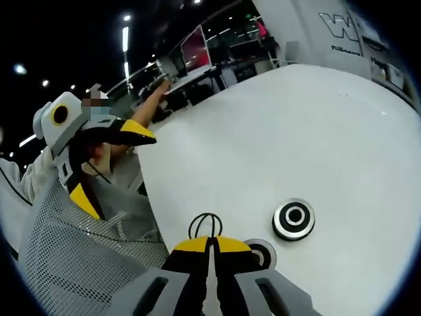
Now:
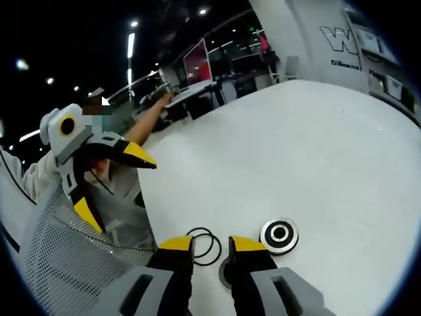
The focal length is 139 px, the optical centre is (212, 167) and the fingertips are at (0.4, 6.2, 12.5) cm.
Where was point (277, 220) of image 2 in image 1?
[292, 201]
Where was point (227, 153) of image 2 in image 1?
[231, 135]
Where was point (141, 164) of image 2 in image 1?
[140, 139]
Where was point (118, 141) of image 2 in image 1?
[114, 121]
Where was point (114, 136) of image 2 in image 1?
[110, 117]
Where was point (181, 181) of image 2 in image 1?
[184, 166]
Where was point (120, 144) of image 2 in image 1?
[117, 123]
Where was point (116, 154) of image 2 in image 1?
[113, 134]
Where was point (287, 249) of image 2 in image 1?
[304, 233]
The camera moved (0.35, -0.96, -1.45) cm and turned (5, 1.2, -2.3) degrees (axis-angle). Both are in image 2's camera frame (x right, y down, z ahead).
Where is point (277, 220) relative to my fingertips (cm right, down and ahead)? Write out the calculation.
Match in image 1: (292, 201)
Lens distortion: too large to triangulate
Estimated depth ≈ 13.2 cm
Right of the camera ≈ 7.1 cm
Down from the camera ≈ 5.8 cm
From the fingertips = (right, down, depth) - fingertips = (7.1, 5.8, 13.2) - (0.4, 6.2, 12.5) = (6.7, -0.4, 0.7) cm
Between the fingers? no
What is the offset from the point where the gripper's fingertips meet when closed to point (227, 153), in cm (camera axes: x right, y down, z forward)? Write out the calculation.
Match in image 1: (231, 135)
Lens distortion: small
Without the rotation = (231, 135) rotated by (-5, -1.2, 2.3) degrees = (229, 148)
Shift in y = 148 - 153 = -5 px, too small to triangulate
Estimated depth ≈ 29.5 cm
Right of the camera = (x - centre x) * depth / focal length = (227 - 212) * 29.5 / 139 = 3.2 cm
Down from the camera = (y - centre y) * depth / focal length = (153 - 167) * 29.5 / 139 = -3.0 cm
From the fingertips = (right, down, depth) - fingertips = (3.2, -3.0, 29.5) - (0.4, 6.2, 12.5) = (2.8, -9.2, 17.0) cm
Between the fingers? no
